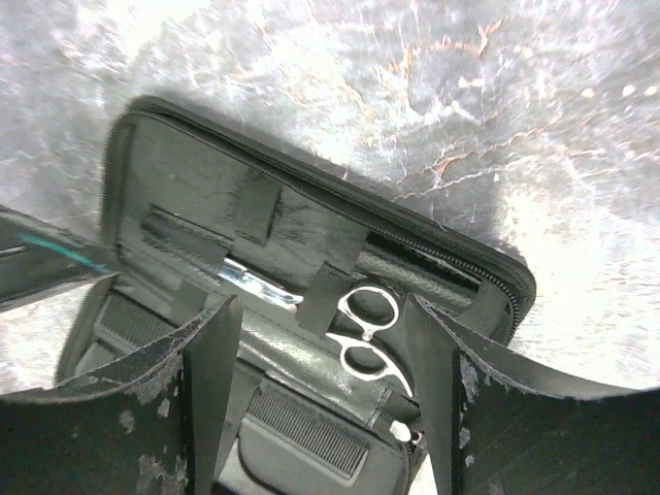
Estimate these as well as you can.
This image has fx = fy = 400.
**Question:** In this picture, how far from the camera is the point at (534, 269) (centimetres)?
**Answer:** Estimated at 18.0 centimetres.

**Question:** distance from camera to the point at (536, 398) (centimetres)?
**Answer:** Approximately 5.8 centimetres.

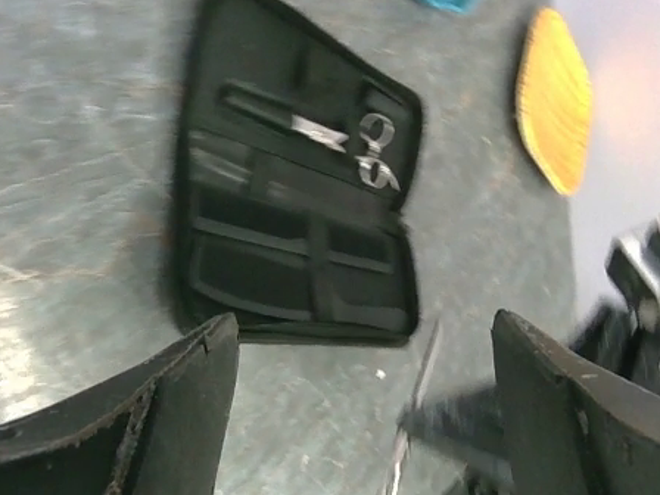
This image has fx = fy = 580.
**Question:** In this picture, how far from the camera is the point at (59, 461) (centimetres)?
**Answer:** Estimated at 6.7 centimetres.

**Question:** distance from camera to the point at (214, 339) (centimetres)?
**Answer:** Approximately 12.8 centimetres.

